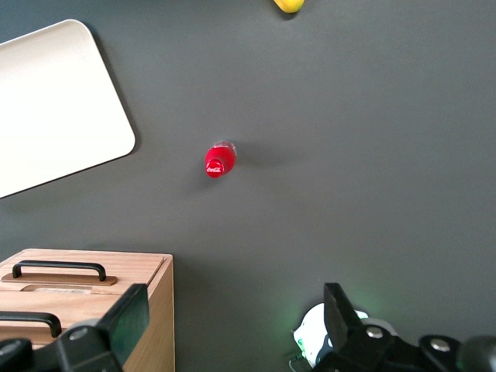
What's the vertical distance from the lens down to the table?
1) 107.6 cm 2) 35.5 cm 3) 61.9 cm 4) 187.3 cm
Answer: 3
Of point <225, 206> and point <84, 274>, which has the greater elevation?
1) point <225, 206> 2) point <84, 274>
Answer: 2
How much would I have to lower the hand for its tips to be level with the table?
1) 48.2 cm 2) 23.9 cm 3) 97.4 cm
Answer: 1
